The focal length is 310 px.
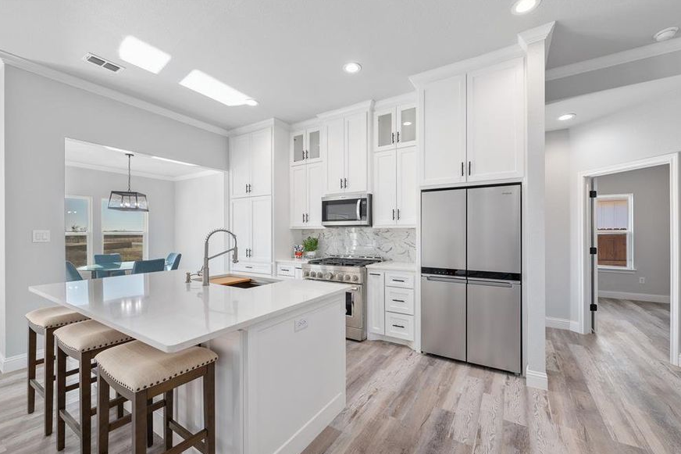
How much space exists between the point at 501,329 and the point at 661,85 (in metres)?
2.60

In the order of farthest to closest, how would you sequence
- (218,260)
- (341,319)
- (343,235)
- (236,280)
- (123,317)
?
(218,260) > (343,235) > (236,280) > (341,319) > (123,317)

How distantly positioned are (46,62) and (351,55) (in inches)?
111

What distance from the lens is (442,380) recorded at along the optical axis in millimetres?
2647

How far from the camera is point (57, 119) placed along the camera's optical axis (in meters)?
3.09

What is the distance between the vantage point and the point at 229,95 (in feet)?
11.9

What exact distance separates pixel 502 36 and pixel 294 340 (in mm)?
2819

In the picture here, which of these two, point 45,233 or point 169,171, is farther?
point 169,171

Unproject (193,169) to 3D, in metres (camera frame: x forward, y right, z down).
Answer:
(6.70, -3.18, -1.23)

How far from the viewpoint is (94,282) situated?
2.20m

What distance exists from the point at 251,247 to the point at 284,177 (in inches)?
46.0

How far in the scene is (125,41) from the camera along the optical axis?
2.56 meters

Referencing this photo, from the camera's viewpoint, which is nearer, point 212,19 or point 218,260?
point 212,19

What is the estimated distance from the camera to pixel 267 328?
1.58 metres

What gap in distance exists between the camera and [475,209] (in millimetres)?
2865

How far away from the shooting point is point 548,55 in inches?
112

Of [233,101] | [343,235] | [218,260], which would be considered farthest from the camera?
[218,260]

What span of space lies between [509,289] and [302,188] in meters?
2.94

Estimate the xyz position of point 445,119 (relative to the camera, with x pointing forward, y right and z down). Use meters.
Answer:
(3.06, 1.04, -1.06)

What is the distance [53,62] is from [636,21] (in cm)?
491

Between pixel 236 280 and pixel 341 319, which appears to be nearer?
pixel 341 319

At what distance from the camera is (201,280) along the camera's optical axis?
2365 millimetres

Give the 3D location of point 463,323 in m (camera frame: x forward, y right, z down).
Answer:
(2.93, 1.17, 0.92)
